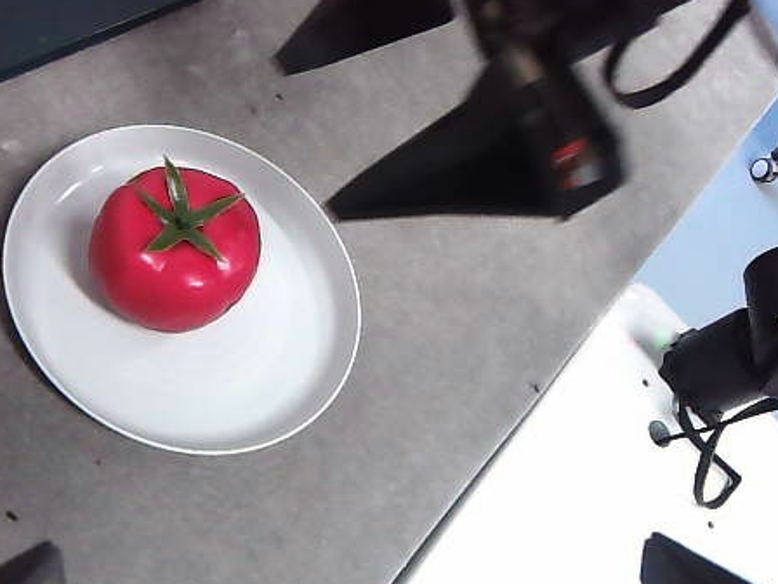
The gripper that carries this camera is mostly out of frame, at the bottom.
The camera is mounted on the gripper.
Under 0.6 meters from my fingertips to the tomato?
A) Yes
B) No
A)
fingertips to the plate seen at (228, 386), forward component along the gripper's axis only?
A) 0.599 meters
B) 2.761 meters
C) 1.286 meters
D) 0.279 meters
D)
right of the claw: the plate?
A) Yes
B) No
B)
